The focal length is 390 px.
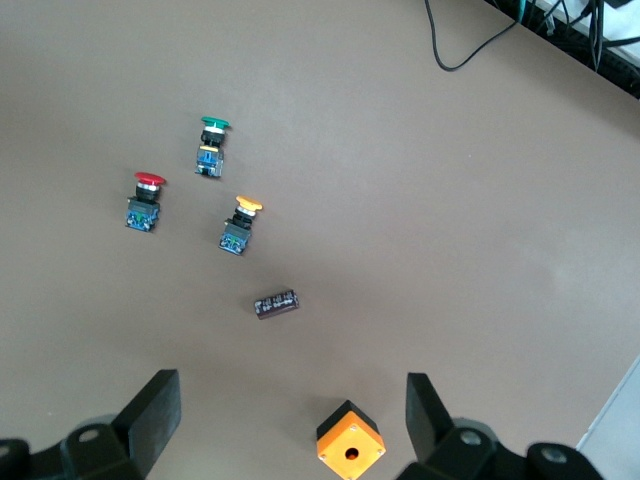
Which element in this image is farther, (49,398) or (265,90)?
(49,398)

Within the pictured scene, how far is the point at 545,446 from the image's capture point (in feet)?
0.327

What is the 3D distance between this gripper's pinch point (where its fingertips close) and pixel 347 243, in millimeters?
431

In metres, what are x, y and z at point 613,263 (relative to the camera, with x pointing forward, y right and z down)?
(0.624, 0.474, 0.036)

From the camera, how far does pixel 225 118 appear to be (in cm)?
54.7

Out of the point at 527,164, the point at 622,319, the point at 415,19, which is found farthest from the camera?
the point at 622,319

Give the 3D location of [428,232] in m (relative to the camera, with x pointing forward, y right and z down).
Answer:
(0.594, 0.163, -0.014)

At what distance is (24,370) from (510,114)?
0.831 m

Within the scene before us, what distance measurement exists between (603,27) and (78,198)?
794 millimetres

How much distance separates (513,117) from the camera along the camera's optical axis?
0.574m

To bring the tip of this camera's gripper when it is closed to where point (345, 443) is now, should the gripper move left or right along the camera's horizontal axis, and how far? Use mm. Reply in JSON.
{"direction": "right", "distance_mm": 45}

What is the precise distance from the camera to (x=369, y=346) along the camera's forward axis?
2.027 ft

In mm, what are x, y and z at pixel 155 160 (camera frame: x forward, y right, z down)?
(550, -238, -116)

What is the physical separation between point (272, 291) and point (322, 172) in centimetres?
19.5

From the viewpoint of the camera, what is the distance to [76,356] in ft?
1.929

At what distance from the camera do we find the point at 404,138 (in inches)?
22.38

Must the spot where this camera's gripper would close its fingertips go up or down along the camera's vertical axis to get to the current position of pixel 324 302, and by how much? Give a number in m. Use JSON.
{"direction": "down", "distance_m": 0.035}

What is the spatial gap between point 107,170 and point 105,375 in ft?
1.033

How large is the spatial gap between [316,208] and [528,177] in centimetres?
32.9

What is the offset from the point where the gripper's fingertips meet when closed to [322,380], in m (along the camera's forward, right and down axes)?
(0.458, 0.011, 0.164)

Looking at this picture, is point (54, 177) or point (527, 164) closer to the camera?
point (54, 177)

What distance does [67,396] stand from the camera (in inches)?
23.52

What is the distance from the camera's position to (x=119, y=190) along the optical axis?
553 mm

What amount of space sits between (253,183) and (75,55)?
0.958 feet

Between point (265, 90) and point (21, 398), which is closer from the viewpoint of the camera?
point (265, 90)

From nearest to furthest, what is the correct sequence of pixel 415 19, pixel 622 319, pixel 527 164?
pixel 415 19, pixel 527 164, pixel 622 319

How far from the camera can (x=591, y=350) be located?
647 millimetres
